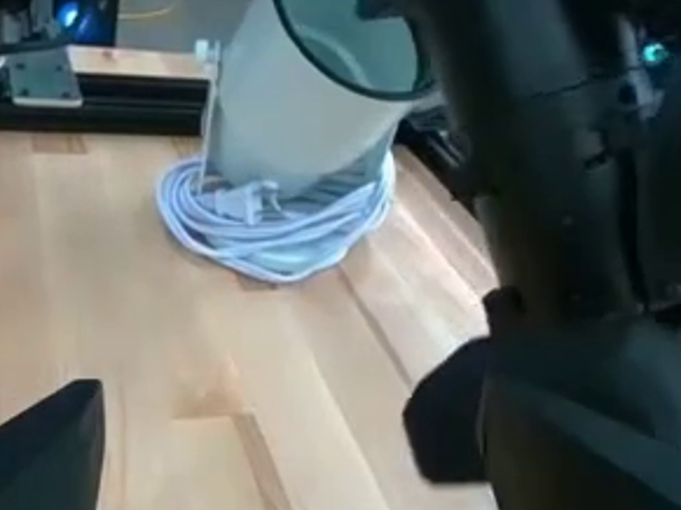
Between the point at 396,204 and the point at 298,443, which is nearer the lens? point at 298,443
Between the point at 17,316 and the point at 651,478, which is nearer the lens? point at 651,478
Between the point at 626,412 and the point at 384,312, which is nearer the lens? point at 626,412
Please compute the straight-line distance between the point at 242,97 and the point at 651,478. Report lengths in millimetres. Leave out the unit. 371
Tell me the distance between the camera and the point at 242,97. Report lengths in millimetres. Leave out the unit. 421
